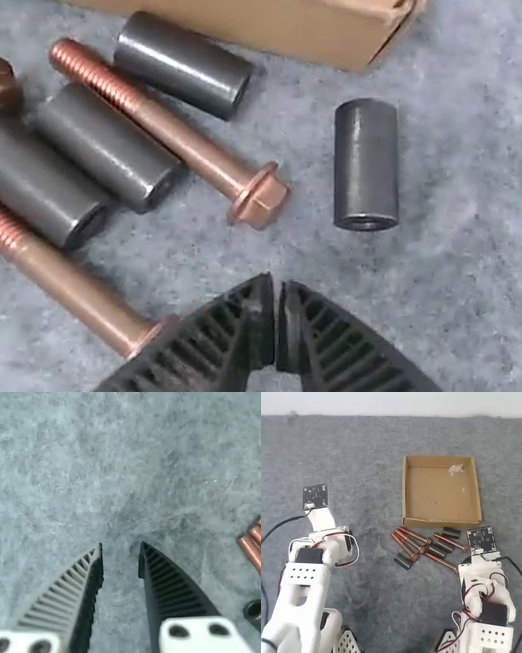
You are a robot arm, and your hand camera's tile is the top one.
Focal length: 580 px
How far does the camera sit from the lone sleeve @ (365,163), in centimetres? 15.9
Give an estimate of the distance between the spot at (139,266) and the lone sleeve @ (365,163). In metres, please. 0.067
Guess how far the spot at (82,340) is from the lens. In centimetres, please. 15.2
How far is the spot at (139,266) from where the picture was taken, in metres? 0.159
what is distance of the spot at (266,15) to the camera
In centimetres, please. 15.7
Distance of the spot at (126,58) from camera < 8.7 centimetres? no
